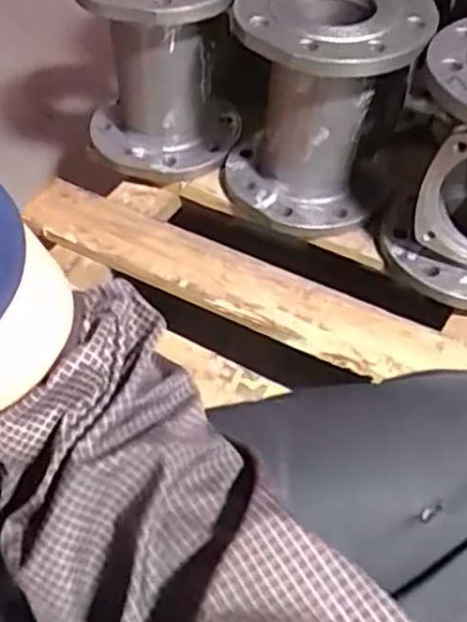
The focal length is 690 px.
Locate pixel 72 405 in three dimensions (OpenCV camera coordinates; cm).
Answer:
(-6.3, 3.7, 26.3)

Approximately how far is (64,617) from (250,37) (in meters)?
0.546

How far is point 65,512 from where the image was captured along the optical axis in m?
0.243

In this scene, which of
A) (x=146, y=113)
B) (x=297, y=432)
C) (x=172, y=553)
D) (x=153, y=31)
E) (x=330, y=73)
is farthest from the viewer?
(x=146, y=113)

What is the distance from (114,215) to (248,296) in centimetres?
19.3

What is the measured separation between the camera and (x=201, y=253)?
2.505 ft

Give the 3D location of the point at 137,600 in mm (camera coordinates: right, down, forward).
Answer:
(-32, 97, 228)

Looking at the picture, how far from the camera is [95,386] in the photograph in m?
0.265

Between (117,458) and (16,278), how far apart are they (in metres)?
0.074

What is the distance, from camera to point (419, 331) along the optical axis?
27.55 inches

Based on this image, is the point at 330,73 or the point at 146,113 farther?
the point at 146,113

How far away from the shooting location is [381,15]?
663mm

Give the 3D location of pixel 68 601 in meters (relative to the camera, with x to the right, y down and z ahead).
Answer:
(-0.060, 0.106, 0.247)

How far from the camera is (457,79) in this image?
60.8cm

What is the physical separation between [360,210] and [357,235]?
3.6 cm

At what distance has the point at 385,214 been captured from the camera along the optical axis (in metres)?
0.803

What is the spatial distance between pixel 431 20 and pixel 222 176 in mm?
279

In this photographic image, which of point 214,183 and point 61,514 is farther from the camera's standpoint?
point 214,183

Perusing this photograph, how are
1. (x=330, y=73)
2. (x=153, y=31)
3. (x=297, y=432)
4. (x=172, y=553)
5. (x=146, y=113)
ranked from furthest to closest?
(x=146, y=113) → (x=153, y=31) → (x=330, y=73) → (x=297, y=432) → (x=172, y=553)

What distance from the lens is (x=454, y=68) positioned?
2.025 ft

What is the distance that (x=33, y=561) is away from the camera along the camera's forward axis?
0.798 feet

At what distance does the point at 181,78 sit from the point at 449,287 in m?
0.377

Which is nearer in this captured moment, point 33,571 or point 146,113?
point 33,571
